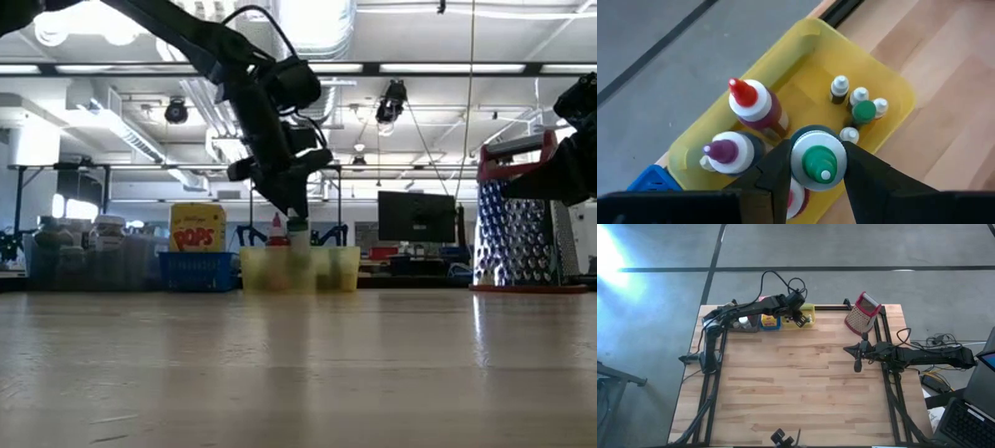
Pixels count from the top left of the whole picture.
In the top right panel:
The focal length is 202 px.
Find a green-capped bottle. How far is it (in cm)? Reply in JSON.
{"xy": [818, 158], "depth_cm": 8.4}
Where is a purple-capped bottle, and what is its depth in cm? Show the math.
Location: (727, 152)
Opposite edges: (715, 170), (751, 133)
Apparent span = √((751 − 715)² + (170 − 133)²) = 52 px
Physical span ≈ 3.4 cm
Depth = focal length × physical span ÷ apparent span = 202 × 3.4 ÷ 52 = 13.2 cm
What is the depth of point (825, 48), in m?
0.208
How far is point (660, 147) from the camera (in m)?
1.099
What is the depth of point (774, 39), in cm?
121.9
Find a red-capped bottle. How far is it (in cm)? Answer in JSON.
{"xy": [752, 102], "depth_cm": 13.4}
